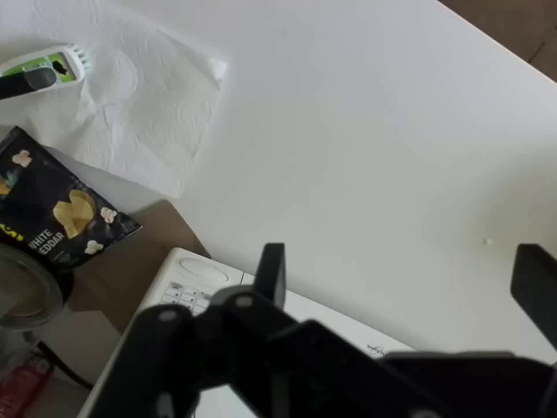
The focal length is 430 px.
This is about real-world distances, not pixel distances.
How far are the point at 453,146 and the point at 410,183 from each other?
6.8cm

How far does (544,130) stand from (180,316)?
0.503 metres

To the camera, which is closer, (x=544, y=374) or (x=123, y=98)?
(x=544, y=374)

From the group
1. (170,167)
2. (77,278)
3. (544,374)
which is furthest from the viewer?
(77,278)

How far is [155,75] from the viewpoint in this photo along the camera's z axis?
19.01 inches

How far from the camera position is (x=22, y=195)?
0.522 m

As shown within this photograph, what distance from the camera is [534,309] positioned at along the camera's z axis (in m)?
0.138

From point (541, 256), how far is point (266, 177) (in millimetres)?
419

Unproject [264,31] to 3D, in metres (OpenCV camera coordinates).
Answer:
(-0.014, -0.186, 0.449)

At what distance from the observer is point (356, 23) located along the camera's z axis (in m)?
0.434

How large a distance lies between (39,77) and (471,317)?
62.6 cm

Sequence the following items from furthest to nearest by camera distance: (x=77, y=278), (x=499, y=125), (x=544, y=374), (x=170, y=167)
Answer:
(x=77, y=278) > (x=170, y=167) > (x=499, y=125) > (x=544, y=374)

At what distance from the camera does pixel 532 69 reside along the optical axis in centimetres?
43.9

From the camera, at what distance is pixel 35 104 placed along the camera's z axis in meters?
0.506

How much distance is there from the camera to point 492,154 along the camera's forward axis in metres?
0.489

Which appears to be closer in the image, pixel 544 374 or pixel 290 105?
pixel 544 374

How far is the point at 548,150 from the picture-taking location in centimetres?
47.9

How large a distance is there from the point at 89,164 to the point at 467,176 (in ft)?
1.501

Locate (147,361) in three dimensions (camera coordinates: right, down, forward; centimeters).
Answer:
(-2.8, 3.3, 9.4)

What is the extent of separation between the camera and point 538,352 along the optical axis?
0.645m

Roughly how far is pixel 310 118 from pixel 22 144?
0.330m

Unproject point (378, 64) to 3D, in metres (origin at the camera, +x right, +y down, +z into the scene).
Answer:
(0.108, -0.156, 0.452)

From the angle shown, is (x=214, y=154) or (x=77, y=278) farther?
(x=77, y=278)
